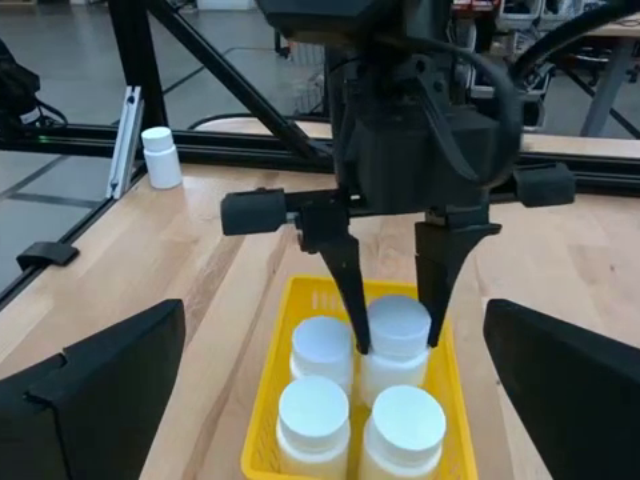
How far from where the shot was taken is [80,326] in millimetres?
354

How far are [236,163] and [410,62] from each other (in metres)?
0.417

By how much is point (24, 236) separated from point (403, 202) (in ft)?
6.953

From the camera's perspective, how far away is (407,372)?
242 millimetres

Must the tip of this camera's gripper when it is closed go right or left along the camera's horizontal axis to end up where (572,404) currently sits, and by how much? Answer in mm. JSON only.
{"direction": "right", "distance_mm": 42}

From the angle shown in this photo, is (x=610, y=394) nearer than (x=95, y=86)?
Yes

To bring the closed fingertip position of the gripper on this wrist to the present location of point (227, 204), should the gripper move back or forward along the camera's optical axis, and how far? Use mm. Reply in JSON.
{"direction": "forward", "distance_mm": 102}

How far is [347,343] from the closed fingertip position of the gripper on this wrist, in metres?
0.150

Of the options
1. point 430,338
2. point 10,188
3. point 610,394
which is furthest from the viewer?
point 10,188

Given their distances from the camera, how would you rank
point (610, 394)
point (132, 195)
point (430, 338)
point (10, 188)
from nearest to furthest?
point (610, 394) < point (430, 338) < point (132, 195) < point (10, 188)

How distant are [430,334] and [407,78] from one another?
0.139 meters

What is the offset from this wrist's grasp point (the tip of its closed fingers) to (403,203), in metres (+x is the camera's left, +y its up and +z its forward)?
(-0.031, 0.034, 0.074)

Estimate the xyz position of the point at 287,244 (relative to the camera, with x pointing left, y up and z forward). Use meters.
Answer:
(0.035, -0.005, 0.452)

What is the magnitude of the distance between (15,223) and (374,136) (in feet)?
7.394

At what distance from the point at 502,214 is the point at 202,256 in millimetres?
337

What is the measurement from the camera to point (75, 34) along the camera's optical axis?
4.931 m

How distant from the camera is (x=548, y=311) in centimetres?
37.9

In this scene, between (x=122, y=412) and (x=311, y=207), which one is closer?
(x=122, y=412)

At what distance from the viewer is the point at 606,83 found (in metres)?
2.138

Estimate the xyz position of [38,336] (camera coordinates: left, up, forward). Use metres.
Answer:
(0.236, -0.081, 0.343)

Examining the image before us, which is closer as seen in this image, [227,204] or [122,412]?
[122,412]

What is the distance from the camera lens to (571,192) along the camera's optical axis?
227 mm

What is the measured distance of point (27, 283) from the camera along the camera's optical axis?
397 millimetres

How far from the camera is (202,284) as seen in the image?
1.309ft

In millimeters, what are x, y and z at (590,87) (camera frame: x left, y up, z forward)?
(-1944, 1103, 3242)

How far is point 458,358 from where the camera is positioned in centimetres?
33.6

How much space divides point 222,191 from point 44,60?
4893mm
